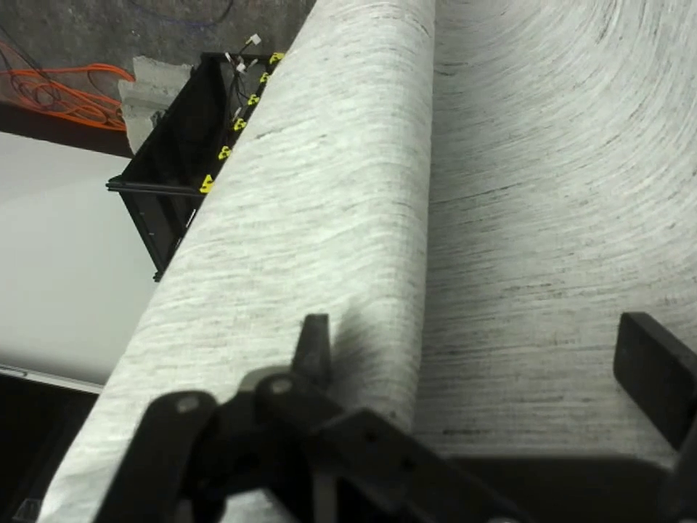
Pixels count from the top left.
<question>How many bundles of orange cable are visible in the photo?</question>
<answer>One bundle of orange cable is visible.</answer>
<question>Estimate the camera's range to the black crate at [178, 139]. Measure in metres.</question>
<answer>1.49 m.</answer>
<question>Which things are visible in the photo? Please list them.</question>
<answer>The photo shows a large piece of pale grey streaked fabric, a black open frame-like object with yellow parts, an orange cable, a white panel and dark gripper parts.</answer>
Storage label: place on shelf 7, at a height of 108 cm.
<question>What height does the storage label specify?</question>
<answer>The label specifies a height of 108 cm.</answer>
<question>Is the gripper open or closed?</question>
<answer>It is open.</answer>
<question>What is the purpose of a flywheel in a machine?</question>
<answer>A flywheel stores rotational energy and helps to keep the speed of the machine steady.</answer>
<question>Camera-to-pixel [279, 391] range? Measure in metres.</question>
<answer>0.11 m.</answer>
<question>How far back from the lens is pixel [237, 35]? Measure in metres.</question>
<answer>1.59 m.</answer>
